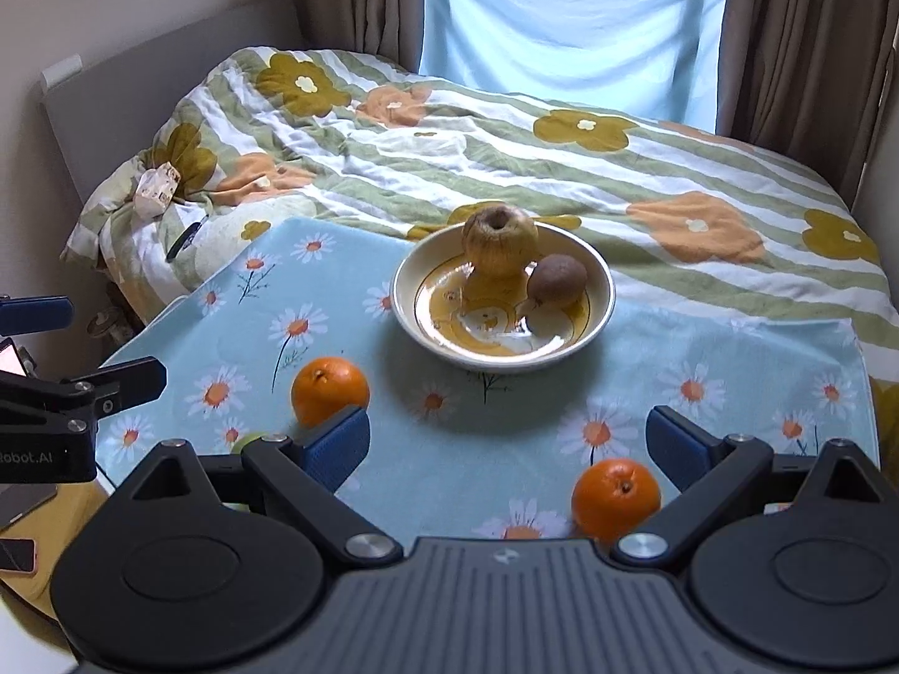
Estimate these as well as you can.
In a depth map where nearer surfaces are rendered brighter, which of the white packet at (156, 186) or the brown kiwi would appear brighter?
Answer:
the brown kiwi
Suppose a depth-based mist overlay is applied to the picture. Which of the white packet at (156, 186) or the brown kiwi would be hidden more by the mist?
Answer:
the white packet
Which direction, left or right as seen in the image, should the white packet at (156, 186) be nudged to get it closer to the brown kiwi?
Answer:
right
To line the white packet at (156, 186) up vertically with the brown kiwi in the picture, must the white packet at (156, 186) slide to the left?
Answer:
no
